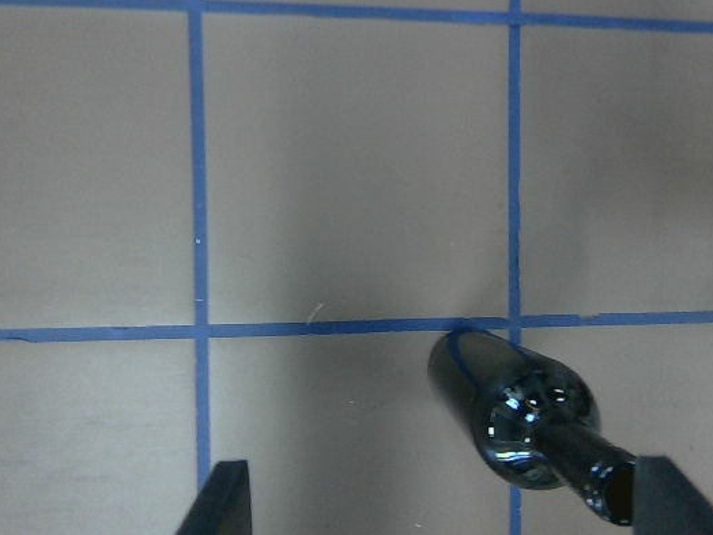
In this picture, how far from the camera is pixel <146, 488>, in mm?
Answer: About 481 millimetres
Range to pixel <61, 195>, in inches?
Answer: About 18.3 inches
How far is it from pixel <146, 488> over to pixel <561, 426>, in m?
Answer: About 0.322 metres
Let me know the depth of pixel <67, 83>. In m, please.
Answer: About 0.461 metres
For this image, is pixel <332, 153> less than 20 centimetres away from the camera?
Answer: No
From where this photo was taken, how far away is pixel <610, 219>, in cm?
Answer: About 49.9 centimetres
